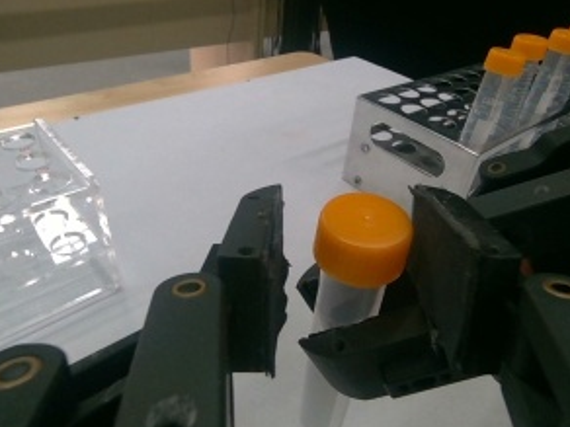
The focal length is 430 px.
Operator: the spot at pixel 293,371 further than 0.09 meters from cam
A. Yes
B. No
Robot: A.
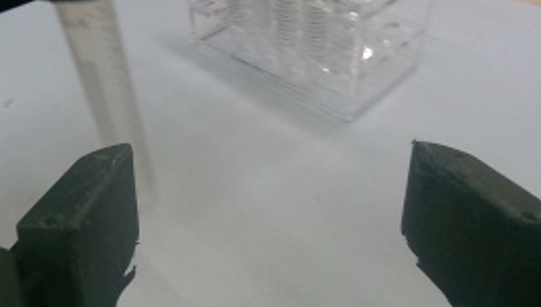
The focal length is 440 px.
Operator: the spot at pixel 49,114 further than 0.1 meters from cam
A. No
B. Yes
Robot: B.
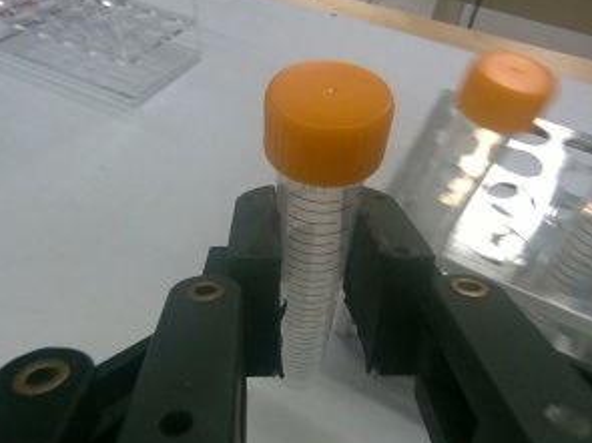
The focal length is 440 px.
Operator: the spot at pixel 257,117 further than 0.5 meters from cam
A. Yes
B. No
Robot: B.
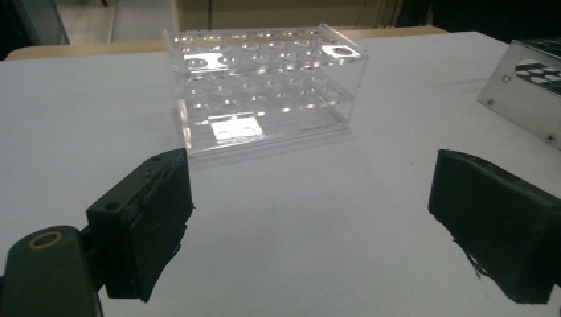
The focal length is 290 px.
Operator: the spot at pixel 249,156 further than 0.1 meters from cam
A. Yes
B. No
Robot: A.
